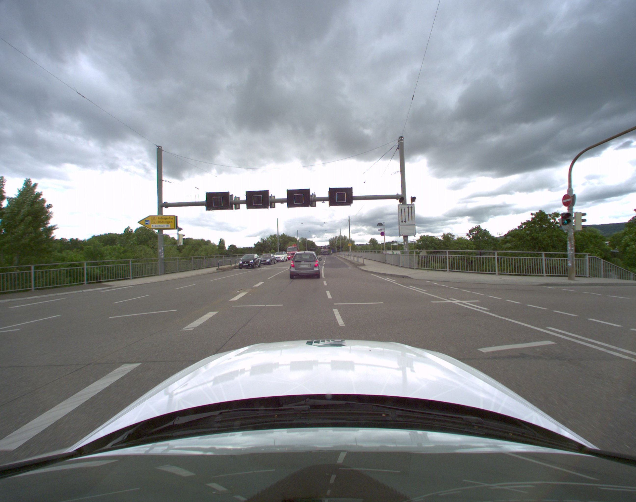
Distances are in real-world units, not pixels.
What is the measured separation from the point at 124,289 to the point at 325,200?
44.2 ft

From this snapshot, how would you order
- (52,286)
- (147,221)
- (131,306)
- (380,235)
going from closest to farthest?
1. (131,306)
2. (52,286)
3. (147,221)
4. (380,235)

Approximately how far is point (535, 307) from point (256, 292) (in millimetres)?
8924

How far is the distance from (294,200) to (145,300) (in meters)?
11.9

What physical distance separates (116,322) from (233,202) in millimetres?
14147

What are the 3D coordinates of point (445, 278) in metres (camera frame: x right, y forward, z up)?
(6.33, 12.24, -1.47)

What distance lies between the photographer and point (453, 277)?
12102 millimetres

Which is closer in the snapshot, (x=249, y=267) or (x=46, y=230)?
(x=46, y=230)

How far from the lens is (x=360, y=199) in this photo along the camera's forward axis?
18630 millimetres

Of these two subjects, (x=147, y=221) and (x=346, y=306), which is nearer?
(x=346, y=306)

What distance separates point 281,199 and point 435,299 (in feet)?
46.4

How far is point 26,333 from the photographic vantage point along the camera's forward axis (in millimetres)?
5162

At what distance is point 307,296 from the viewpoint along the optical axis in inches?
331

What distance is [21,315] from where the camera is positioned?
280 inches

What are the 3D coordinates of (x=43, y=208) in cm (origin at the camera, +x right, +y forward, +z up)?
(-1587, 1351, 230)

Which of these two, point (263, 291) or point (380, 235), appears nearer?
point (263, 291)

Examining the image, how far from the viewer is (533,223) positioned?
1793 cm

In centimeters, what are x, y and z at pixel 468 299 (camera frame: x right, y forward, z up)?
(464, 757, -157)

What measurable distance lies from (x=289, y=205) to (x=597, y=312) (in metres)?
16.3

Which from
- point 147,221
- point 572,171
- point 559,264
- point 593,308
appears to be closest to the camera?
point 593,308

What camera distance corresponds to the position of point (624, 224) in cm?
2175

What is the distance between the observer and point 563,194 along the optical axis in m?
11.4

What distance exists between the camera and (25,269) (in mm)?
13637
